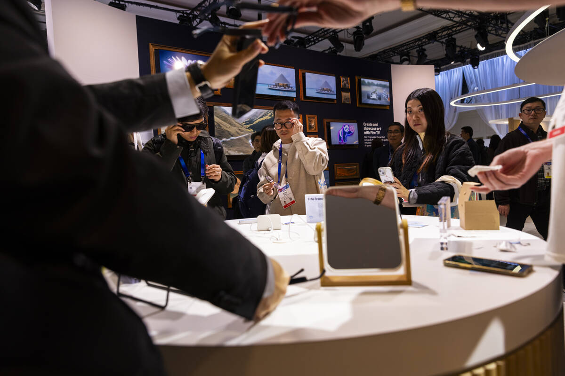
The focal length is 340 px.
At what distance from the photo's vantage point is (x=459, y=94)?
1288 cm

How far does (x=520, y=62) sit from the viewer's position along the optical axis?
2.40 meters

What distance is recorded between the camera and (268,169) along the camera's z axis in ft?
10.2

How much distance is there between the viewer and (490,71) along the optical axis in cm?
1192

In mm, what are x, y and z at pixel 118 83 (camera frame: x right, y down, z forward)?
(-437, -280, 916)

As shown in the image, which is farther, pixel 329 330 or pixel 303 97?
pixel 303 97

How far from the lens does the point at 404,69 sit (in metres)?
7.99

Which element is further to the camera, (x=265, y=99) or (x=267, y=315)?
(x=265, y=99)

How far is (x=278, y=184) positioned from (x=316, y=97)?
4.02 m

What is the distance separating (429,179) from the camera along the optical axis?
2.47m

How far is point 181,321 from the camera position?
78cm

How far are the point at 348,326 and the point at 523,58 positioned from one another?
2.50m

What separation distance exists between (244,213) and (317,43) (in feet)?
25.6

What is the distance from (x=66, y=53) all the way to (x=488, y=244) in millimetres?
4214

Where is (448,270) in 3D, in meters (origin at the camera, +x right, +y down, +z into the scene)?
(0.50, 0.25, 1.03)

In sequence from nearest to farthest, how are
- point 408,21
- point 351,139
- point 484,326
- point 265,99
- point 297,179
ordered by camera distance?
point 484,326
point 297,179
point 265,99
point 351,139
point 408,21

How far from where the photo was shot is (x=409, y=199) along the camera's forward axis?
2.23 m

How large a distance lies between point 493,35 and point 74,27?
12.2 meters

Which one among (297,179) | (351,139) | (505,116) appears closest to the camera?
(297,179)

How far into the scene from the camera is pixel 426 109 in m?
2.50

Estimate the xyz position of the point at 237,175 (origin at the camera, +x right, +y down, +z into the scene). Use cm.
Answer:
(-75, -21, 569)

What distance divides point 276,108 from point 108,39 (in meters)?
2.51

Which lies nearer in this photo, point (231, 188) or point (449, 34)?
point (231, 188)
